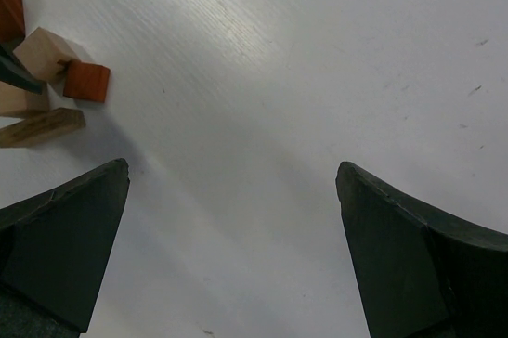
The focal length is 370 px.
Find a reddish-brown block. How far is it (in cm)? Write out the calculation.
Location: (86, 79)
Edge pixels: (66, 77), (107, 85)
Size in pixels = sqrt((107 - 66)^2 + (85 - 77)^2) = 42 px
Actual size ≈ 3.3 cm
Distance = focal length * actual size / size in pixels = 370 * 3.3 / 42 = 29.1 cm
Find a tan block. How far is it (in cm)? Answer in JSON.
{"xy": [45, 55], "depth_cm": 28.0}
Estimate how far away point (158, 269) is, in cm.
29.1
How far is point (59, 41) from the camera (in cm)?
29.6
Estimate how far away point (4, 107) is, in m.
0.281
